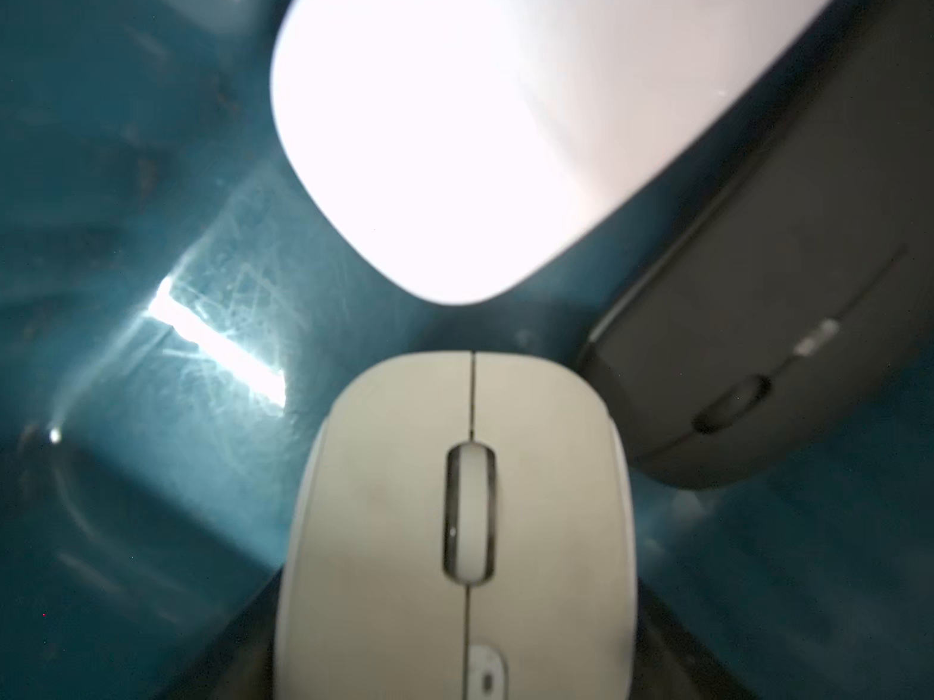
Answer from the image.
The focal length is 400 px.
The white mouse @ <467, 127> sits 8.8 cm from the gripper's fingertips.
